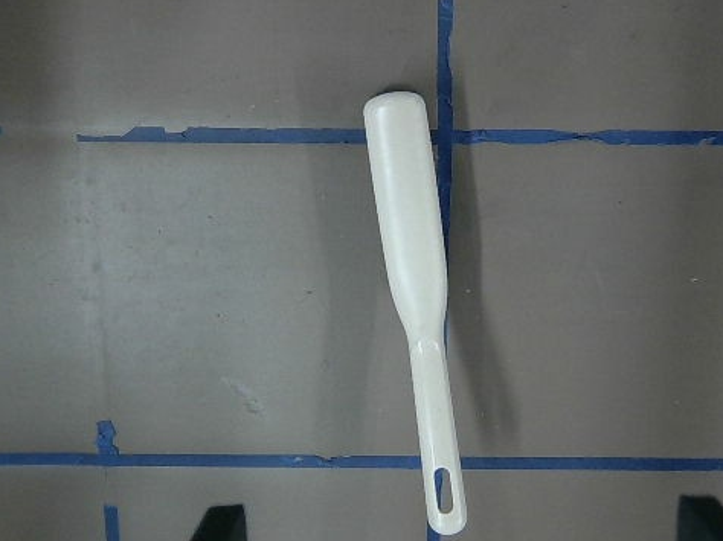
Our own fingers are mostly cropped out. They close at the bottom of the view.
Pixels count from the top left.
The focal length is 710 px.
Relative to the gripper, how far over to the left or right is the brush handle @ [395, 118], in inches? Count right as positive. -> -0.7
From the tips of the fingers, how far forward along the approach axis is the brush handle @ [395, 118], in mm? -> 295
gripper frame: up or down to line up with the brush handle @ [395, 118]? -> up
